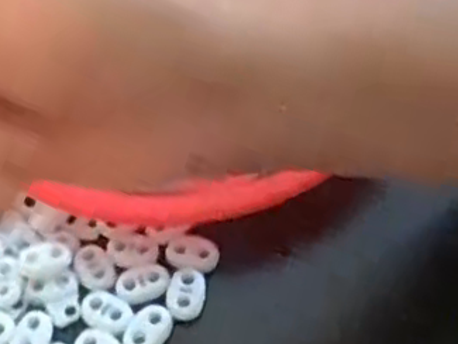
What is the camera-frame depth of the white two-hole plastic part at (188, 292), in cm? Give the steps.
Opposite edges: (186, 268), (186, 322)
True span across the line of sight: about 2.2 cm
Apparent span = 322 - 268 = 54 px
Focal length: about 840 px
Depth = focal length * true span / apparent span = 840 * 2.2 / 54 = 34.2 cm
